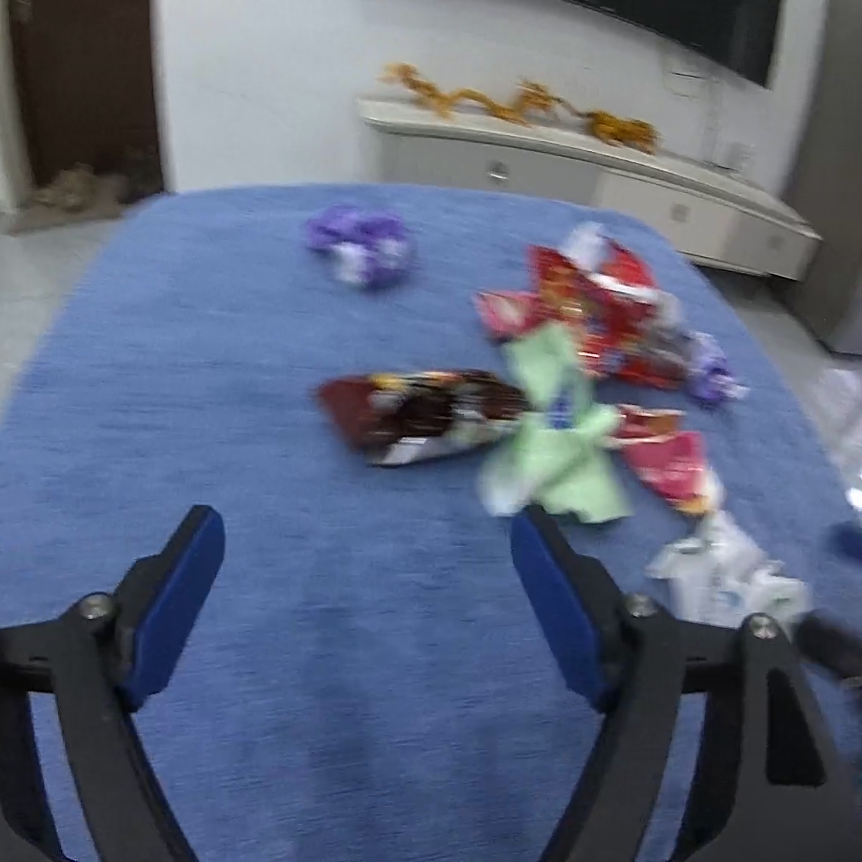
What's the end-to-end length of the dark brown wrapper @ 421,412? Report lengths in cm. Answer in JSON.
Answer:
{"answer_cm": 9.5}
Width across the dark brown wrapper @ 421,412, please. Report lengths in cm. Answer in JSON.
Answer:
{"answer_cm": 4.3}
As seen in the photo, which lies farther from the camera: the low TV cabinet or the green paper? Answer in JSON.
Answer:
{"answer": "low TV cabinet"}
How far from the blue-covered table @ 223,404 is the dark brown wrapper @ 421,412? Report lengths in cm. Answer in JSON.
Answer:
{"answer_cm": 10.6}
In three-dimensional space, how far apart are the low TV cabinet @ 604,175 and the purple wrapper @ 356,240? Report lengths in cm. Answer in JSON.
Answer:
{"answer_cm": 112.4}
